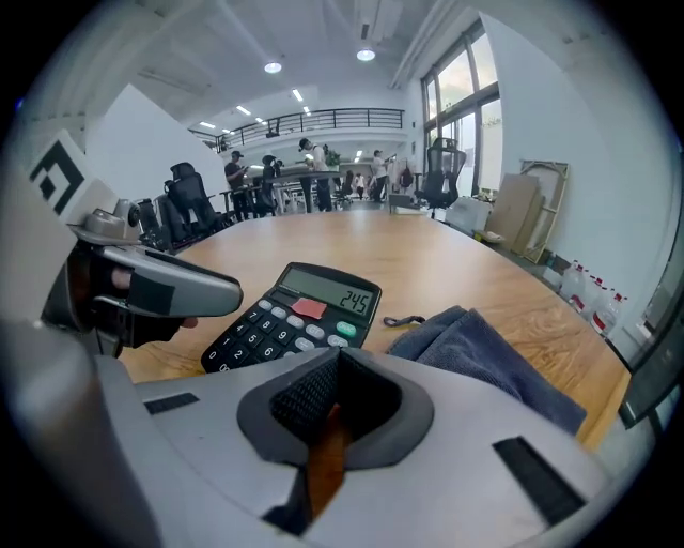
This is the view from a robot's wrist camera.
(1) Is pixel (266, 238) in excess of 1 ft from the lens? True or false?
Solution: True
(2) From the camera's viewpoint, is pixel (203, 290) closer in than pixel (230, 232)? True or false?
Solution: True
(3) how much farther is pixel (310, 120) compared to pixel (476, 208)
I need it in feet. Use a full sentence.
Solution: Seen from the camera, pixel (310, 120) lies further off than pixel (476, 208) by about 8.4 ft.
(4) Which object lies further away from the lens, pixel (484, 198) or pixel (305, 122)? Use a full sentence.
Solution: Of the two, pixel (484, 198) and pixel (305, 122), the farther is pixel (305, 122).
